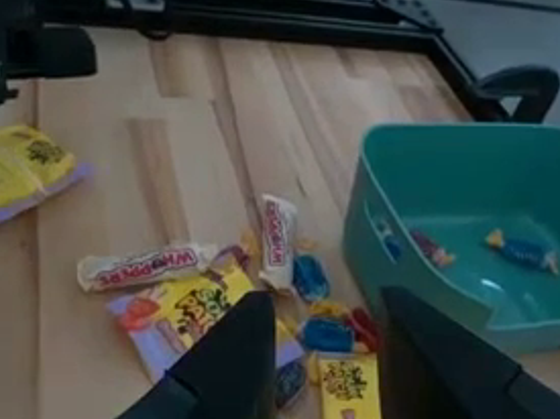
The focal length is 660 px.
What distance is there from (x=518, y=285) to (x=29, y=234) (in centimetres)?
32.4

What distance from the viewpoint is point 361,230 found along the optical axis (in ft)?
1.33

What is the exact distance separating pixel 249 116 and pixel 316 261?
6.28 inches

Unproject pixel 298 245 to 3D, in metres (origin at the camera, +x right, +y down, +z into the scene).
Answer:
(0.012, 0.023, 0.441)

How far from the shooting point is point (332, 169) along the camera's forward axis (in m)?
0.51

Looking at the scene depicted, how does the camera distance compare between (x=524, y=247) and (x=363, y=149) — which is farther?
(x=524, y=247)

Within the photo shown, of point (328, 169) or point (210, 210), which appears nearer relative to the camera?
point (210, 210)

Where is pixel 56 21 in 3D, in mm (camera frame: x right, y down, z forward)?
(-194, -163, 563)

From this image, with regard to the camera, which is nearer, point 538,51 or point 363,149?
point 363,149

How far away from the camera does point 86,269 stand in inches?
14.46

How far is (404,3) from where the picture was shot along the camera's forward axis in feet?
2.37

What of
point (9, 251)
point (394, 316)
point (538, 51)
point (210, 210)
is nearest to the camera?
point (394, 316)

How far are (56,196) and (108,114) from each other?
0.10m

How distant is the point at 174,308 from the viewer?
14.12 inches

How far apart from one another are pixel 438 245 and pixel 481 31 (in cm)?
266.0

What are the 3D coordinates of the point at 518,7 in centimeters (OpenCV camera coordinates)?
(113.5, -96.9, 321.0)

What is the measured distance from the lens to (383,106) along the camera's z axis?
1.956 ft

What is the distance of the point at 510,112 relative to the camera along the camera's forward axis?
2.142 feet

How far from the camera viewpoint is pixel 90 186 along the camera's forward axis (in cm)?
43.1

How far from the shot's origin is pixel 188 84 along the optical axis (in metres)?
0.55

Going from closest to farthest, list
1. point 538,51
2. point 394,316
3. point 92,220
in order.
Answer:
1. point 394,316
2. point 92,220
3. point 538,51

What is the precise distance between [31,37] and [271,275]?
0.613 feet

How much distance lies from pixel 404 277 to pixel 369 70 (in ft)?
1.06
